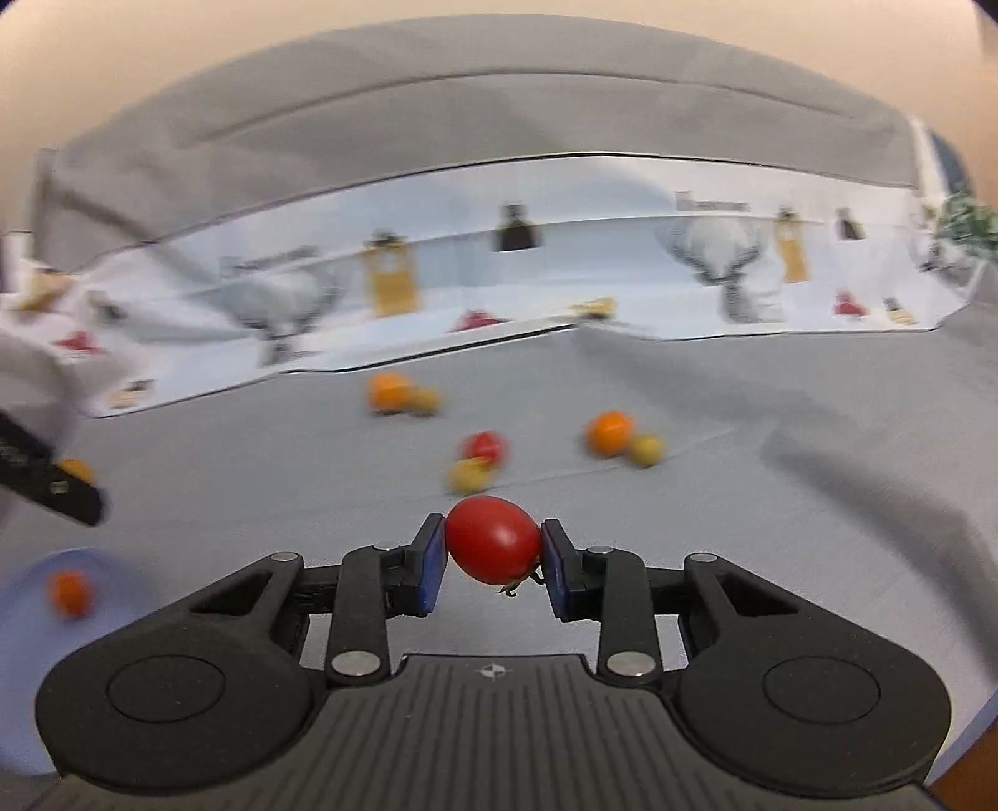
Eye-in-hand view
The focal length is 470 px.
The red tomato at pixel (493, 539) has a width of 3 centimetres.
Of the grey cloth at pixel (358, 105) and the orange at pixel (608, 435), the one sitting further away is the grey cloth.
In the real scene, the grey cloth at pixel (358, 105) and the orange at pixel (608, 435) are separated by 49 centimetres, point to point.
